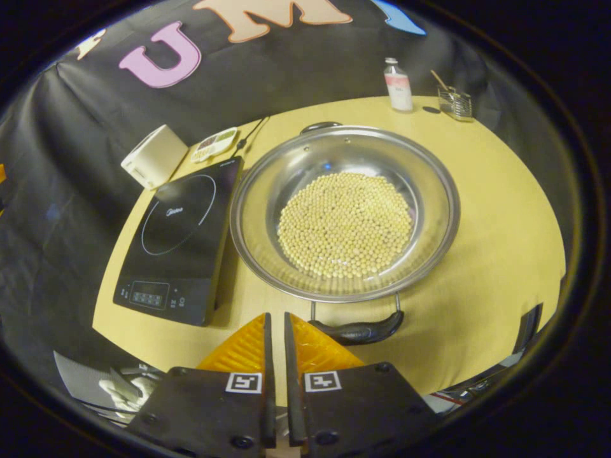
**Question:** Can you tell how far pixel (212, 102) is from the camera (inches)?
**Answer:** approx. 19.1in

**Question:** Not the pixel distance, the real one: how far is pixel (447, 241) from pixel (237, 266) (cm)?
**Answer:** approx. 28.2cm

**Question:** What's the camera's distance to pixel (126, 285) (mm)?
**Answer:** approx. 253mm

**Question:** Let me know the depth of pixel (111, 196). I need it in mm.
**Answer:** approx. 575mm

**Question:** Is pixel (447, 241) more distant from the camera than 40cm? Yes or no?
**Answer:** no

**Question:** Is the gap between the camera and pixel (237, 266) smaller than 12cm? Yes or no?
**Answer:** no

